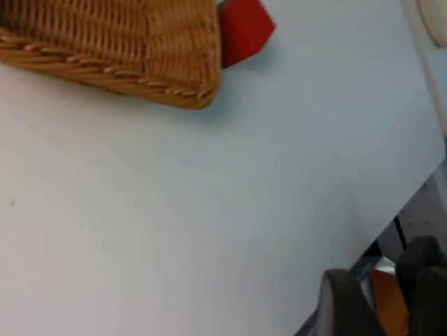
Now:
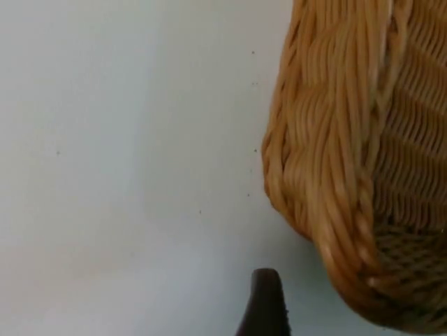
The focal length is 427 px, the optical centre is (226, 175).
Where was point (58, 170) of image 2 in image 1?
out of view
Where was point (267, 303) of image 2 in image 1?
on the gripper
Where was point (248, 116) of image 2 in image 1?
out of view
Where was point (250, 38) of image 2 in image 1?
out of view
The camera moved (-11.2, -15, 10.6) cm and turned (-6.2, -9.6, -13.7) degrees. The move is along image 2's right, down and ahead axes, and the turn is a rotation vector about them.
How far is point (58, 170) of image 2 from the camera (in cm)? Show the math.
Same point in image 1: out of view, so can't triangulate
Estimated depth ≈ 12.8 cm
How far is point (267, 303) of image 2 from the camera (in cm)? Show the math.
Same point in image 1: it moves with the camera, so can't triangulate
Estimated depth ≈ 9.5 cm
